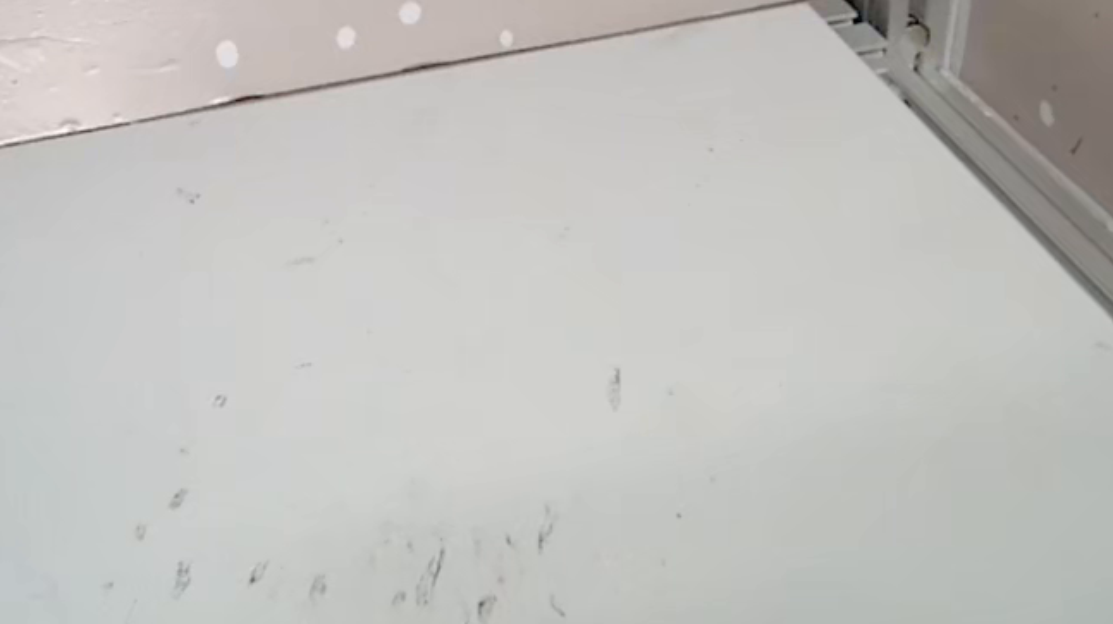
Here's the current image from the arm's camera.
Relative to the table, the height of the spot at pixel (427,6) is 0.0 in.
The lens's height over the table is 8.4 in.
